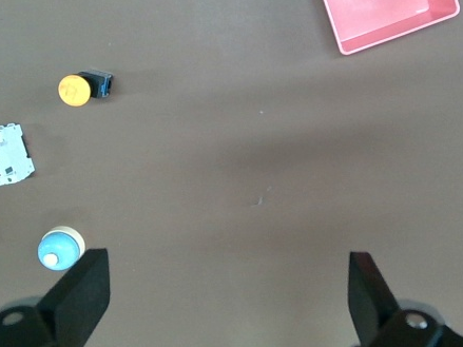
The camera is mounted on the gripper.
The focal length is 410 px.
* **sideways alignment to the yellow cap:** left 21 cm
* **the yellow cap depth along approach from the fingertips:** 34 cm
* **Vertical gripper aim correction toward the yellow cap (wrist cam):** up
